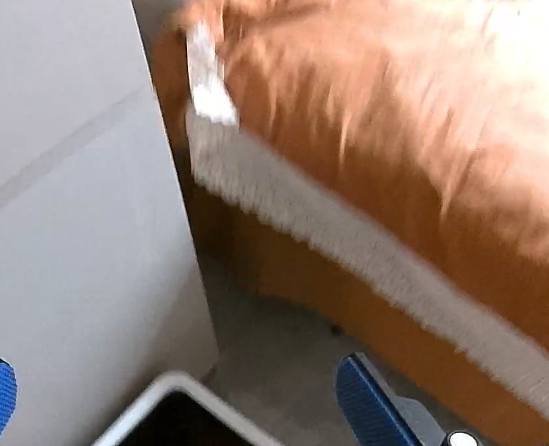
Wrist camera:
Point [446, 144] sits 39.0 cm from the camera.
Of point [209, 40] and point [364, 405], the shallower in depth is point [364, 405].
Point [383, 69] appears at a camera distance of 46.4 cm.
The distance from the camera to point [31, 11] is 16.4 cm.
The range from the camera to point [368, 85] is 44.1 cm.
